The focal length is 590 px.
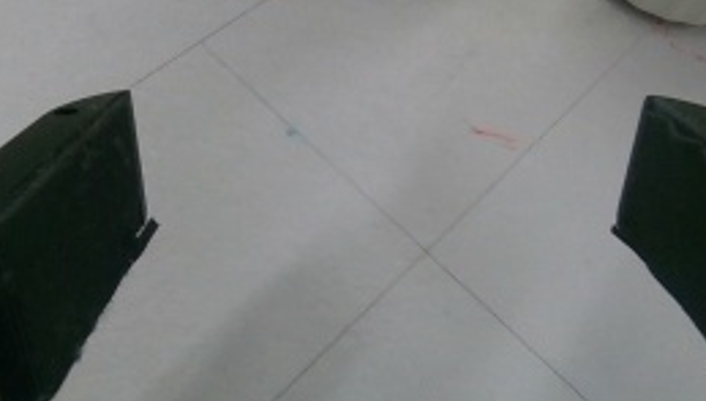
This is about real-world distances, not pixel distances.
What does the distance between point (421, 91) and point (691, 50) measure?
92 mm

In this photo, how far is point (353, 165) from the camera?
0.534 feet

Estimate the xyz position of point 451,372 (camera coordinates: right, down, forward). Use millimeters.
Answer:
(23, 40, 140)

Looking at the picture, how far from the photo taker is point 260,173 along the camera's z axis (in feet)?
0.522

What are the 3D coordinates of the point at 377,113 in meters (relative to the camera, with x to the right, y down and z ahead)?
(0.007, -0.025, 0.171)

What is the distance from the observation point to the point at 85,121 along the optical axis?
8.4 centimetres

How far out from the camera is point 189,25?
18.0 centimetres

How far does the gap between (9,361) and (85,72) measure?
0.120 metres

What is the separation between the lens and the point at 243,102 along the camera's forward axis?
0.169 meters

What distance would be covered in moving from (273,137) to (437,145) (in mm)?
46

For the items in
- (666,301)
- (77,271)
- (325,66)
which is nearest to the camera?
(77,271)

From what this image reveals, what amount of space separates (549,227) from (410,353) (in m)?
0.051

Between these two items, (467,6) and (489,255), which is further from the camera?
(467,6)

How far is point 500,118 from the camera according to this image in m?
0.173

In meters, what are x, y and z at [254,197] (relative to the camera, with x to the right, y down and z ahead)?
(-0.026, -0.001, 0.156)

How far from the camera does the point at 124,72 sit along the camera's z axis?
0.170 meters

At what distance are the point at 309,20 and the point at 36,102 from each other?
8.3 centimetres

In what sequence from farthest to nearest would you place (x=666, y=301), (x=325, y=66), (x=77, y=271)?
(x=325, y=66) → (x=666, y=301) → (x=77, y=271)

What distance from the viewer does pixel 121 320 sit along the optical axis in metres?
0.139

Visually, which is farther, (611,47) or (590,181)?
(611,47)

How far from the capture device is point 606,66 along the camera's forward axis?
0.186 m

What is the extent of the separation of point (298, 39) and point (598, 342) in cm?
11.9
